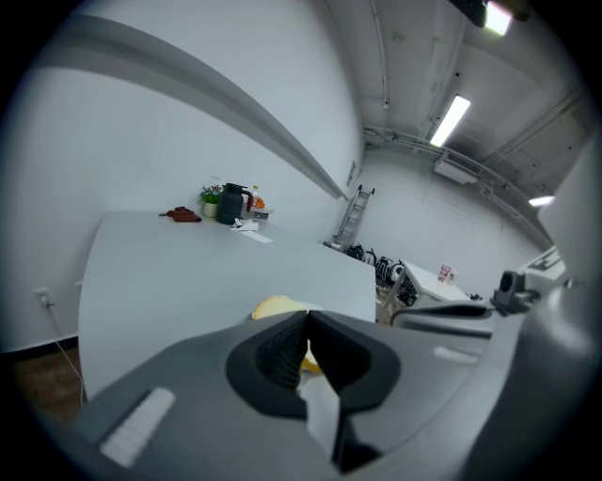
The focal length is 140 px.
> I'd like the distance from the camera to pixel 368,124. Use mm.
~2291 millimeters
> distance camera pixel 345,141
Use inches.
~74.2 inches
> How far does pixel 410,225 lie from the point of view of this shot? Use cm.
~284.9 centimeters
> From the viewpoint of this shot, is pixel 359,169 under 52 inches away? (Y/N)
N
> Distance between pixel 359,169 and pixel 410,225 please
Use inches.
~72.9 inches
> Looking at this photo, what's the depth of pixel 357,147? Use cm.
~251.3 centimeters
